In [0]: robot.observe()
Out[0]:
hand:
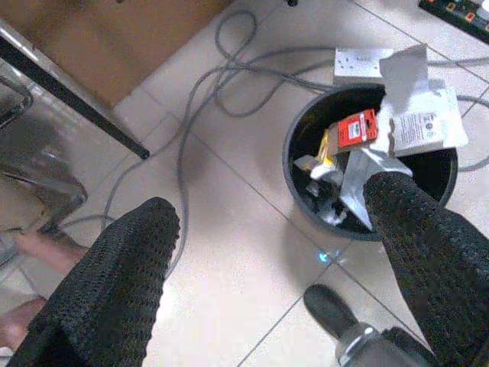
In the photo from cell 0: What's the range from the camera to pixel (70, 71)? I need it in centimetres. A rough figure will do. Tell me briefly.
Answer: The camera depth at pixel (70, 71) is 66 centimetres.
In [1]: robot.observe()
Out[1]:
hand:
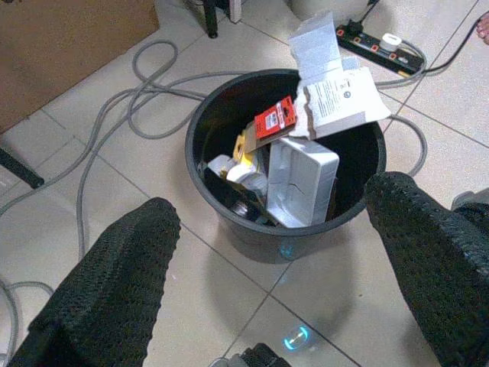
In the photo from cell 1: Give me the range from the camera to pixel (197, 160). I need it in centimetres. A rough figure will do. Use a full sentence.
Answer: Relative to the camera, pixel (197, 160) sits at a depth of 40 centimetres.
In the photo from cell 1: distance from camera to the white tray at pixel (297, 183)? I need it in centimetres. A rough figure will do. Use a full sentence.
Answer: The photo places the white tray at pixel (297, 183) at a depth of 43 centimetres.
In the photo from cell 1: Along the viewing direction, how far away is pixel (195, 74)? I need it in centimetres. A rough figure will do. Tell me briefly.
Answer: Pixel (195, 74) appears at a camera distance of 78 centimetres.
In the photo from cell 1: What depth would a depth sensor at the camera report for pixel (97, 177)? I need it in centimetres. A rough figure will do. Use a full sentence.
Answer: Relative to the camera, pixel (97, 177) sits at a depth of 64 centimetres.
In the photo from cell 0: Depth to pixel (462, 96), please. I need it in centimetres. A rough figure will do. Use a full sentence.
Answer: From the look of it, pixel (462, 96) is 71 centimetres from the camera.
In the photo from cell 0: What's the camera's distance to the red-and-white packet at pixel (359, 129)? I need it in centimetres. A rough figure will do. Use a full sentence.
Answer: The distance between the lens and the red-and-white packet at pixel (359, 129) is 49 centimetres.
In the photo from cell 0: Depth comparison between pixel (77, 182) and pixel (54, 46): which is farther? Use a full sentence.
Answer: Of pixel (77, 182) and pixel (54, 46), the one sitting further away is pixel (77, 182).
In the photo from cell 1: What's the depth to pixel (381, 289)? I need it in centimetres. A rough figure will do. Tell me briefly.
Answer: Measured from the camera, pixel (381, 289) is 53 centimetres away.
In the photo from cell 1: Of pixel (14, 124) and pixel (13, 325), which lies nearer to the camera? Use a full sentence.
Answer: Out of pixel (14, 124) and pixel (13, 325), closest to the camera is pixel (13, 325).
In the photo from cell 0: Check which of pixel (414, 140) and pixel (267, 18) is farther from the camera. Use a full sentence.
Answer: Of pixel (414, 140) and pixel (267, 18), the more distant from the viewpoint is pixel (267, 18).
